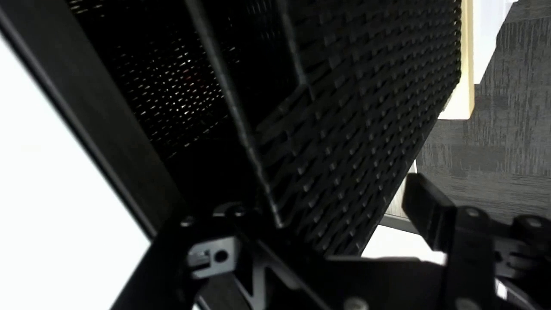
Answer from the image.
Operator: Which would the camera see as farther away: the bin at pixel (366,94) or point (135,65)?
Robot: point (135,65)
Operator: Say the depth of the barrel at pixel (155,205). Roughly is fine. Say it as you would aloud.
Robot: no barrel in view
Operator: I'd like to know which is nearer the camera: point (65,40) or point (314,173).
Robot: point (65,40)
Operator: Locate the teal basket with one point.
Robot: no teal basket in view
